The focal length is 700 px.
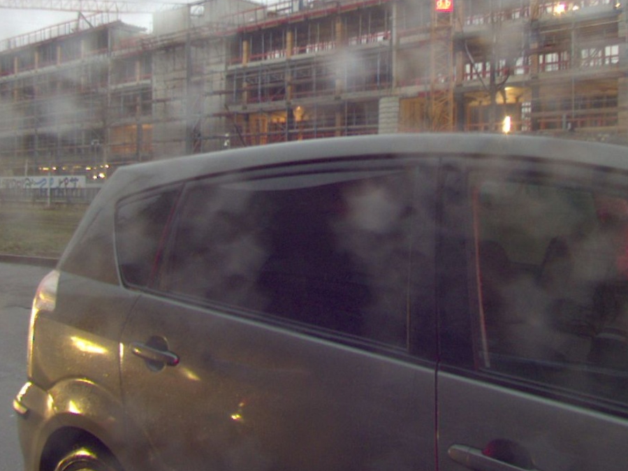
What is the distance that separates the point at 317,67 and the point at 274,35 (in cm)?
678

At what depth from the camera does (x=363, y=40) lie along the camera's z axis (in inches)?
2145

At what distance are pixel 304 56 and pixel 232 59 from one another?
9.89 metres

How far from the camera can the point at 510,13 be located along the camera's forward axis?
10070mm

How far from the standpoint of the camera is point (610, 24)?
44875 mm

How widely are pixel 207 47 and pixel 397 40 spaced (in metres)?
21.4

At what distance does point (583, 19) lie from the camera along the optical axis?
43.8 meters

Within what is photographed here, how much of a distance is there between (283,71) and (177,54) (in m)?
13.9

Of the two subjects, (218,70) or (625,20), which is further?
(218,70)

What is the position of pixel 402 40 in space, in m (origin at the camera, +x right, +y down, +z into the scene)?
(6.62, -14.31, 52.03)

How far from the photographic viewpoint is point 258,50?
67940 millimetres

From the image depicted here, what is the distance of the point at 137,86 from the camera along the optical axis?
7305 cm

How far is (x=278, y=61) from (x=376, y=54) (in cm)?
1029

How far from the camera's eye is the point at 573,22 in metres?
44.2

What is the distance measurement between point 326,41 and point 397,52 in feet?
48.4

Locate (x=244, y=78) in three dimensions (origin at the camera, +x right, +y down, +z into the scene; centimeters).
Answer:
(-636, -1397, 6269)

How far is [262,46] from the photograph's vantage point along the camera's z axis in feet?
222

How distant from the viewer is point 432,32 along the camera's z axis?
152 feet

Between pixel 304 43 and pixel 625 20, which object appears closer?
pixel 625 20

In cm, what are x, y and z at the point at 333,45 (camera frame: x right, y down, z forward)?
(161, -1524, 5643)
